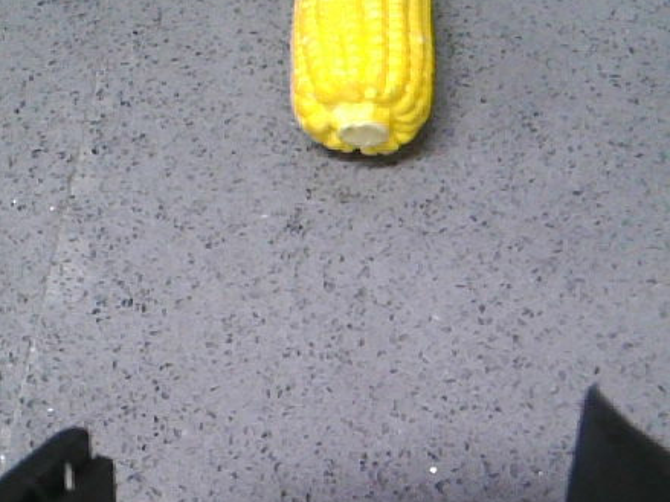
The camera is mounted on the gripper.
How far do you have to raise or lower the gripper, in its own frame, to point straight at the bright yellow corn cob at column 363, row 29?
up: 2.3 in

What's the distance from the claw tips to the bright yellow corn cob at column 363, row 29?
7.2 in

